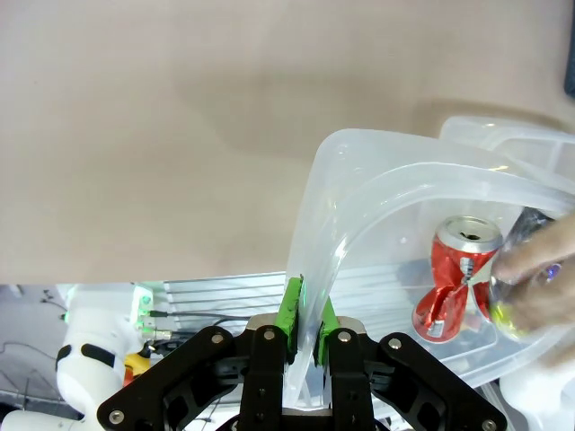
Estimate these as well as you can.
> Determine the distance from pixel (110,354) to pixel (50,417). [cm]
14.9 cm
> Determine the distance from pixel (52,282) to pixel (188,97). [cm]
32.7 cm
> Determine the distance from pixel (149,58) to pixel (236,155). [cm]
13.1 cm
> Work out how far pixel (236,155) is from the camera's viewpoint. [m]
0.324 m
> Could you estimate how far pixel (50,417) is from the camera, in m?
0.307 m
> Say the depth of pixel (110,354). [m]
0.423 m
